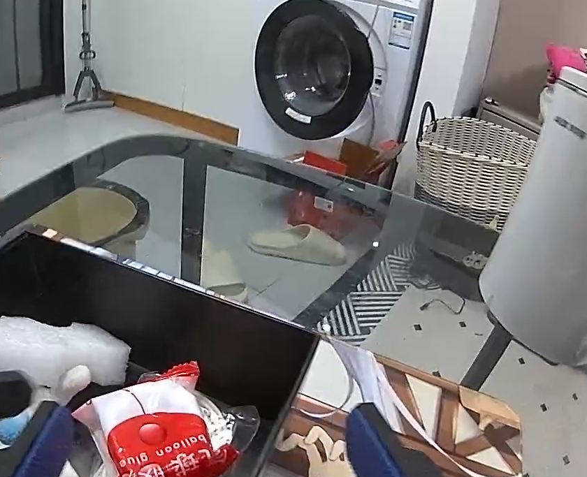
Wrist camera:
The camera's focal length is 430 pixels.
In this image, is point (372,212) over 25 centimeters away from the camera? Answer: yes
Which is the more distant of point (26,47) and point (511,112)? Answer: point (26,47)
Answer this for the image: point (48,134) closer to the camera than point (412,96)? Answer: no
